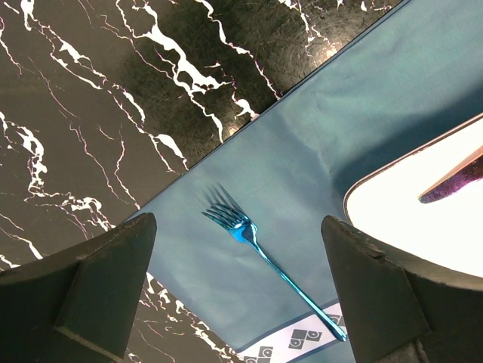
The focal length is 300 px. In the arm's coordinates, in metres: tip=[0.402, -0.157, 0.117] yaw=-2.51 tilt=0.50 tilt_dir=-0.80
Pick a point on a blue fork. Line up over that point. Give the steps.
Blue fork: pixel (230, 217)
Spot straight below the gripper: (249, 162)
Error right in the picture ≈ -0.016 m
Error up in the picture ≈ -0.053 m
Picture right, in the arm's axes = (cos(yaw), sin(yaw)) = (cos(-2.51), sin(-2.51)) = (-0.807, -0.590)
Picture up, in the arm's axes = (-sin(yaw), cos(yaw)) = (0.590, -0.807)
Move = error right * picture right + error up * picture up = -0.016 * (-0.807, -0.590) + (-0.053) * (0.590, -0.807) = (-0.018, 0.052) m
New position = tip + move = (0.402, -0.157) + (-0.018, 0.052) = (0.384, -0.105) m
Distance to move = sqrt((-0.018)^2 + 0.052^2) = 0.055 m
Already lined up (within 0.02 m)? 0.055 >= 0.02, so no
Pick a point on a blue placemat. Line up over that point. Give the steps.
Blue placemat: pixel (406, 82)
Spot straight below the gripper: (249, 162)
Error right in the picture ≈ 0.111 m
Error up in the picture ≈ 0.066 m
Picture right, in the arm's axes = (cos(yaw), sin(yaw)) = (cos(-2.51), sin(-2.51)) = (-0.807, -0.590)
Picture up, in the arm's axes = (-sin(yaw), cos(yaw)) = (0.590, -0.807)
Move = error right * picture right + error up * picture up = 0.111 * (-0.807, -0.590) + 0.066 * (0.590, -0.807) = (-0.051, -0.119) m
New position = tip + move = (0.402, -0.157) + (-0.051, -0.119) = (0.351, -0.276) m
Distance to move = sqrt((-0.051)^2 + (-0.119)^2) = 0.129 m
Already lined up (within 0.02 m)? 0.129 >= 0.02, so no
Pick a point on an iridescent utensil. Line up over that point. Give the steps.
Iridescent utensil: pixel (469, 172)
Spot straight below the gripper: (249, 162)
Error right in the picture ≈ 0.165 m
Error up in the picture ≈ 0.004 m
Picture right, in the arm's axes = (cos(yaw), sin(yaw)) = (cos(-2.51), sin(-2.51)) = (-0.807, -0.590)
Picture up, in the arm's axes = (-sin(yaw), cos(yaw)) = (0.590, -0.807)
Move = error right * picture right + error up * picture up = 0.165 * (-0.807, -0.590) + 0.004 * (0.590, -0.807) = (-0.131, -0.101) m
New position = tip + move = (0.402, -0.157) + (-0.131, -0.101) = (0.271, -0.258) m
Distance to move = sqrt((-0.131)^2 + (-0.101)^2) = 0.165 m
Already lined up (within 0.02 m)? 0.165 >= 0.02, so no
